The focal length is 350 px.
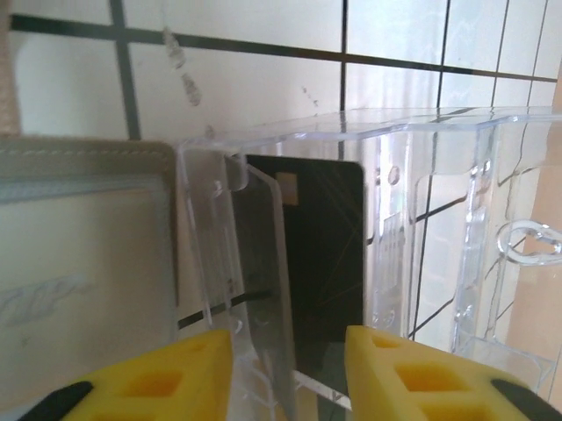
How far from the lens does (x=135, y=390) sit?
0.067 metres

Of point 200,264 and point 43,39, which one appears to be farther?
point 200,264

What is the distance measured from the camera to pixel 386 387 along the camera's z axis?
2.45 inches

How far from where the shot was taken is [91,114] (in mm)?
97

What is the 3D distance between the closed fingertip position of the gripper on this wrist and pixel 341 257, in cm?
3.1

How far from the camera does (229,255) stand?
13.9 centimetres

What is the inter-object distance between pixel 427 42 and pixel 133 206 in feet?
0.631

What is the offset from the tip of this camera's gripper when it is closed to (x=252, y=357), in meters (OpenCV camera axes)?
(-0.015, 0.031, 0.064)

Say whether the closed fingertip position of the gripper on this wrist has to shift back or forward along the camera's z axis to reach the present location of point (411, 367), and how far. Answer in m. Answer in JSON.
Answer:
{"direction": "back", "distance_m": 0.024}

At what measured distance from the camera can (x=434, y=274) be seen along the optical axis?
0.934ft

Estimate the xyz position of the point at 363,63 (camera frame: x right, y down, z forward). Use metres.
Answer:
(0.040, -0.074, 0.170)

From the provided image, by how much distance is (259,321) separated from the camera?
0.146 m

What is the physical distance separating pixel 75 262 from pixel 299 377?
9.6 centimetres

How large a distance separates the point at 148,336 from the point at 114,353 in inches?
0.44

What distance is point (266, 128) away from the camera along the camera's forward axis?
0.432 feet

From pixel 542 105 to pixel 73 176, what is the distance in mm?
471

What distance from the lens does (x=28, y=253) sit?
3.42 inches

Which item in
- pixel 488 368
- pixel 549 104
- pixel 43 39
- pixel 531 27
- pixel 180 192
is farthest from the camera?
pixel 549 104

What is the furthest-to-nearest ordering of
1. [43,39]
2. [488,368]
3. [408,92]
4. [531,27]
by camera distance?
[531,27]
[408,92]
[43,39]
[488,368]

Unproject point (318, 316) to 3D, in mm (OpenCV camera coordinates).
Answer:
(13, 36, 123)

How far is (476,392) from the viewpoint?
5.8cm

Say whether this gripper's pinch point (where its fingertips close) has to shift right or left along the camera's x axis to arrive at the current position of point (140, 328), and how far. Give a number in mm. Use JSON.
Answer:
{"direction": "left", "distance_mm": 47}

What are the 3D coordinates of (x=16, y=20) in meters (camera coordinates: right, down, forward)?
(-0.064, -0.047, 0.083)

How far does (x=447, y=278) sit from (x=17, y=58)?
0.322 m

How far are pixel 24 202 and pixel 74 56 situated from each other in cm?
4.1

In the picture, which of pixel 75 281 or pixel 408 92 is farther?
pixel 408 92
